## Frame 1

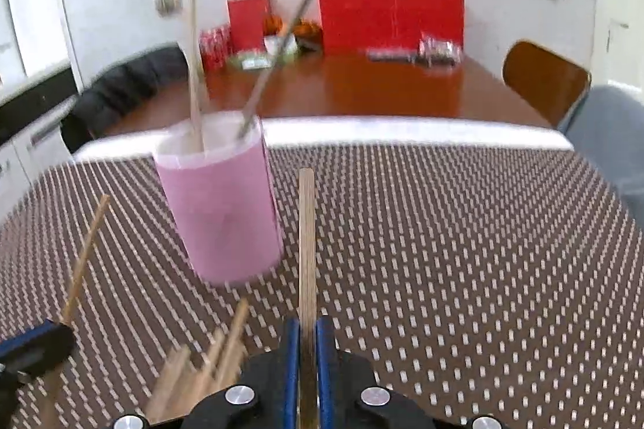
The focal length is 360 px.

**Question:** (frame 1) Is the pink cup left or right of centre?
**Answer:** left

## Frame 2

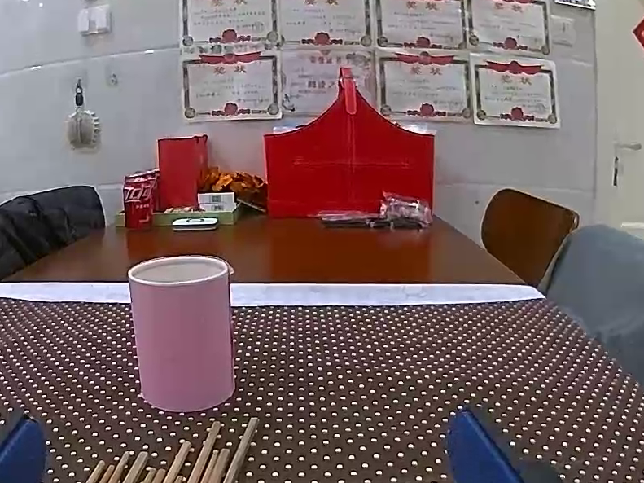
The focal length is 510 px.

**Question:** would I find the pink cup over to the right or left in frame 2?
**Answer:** left

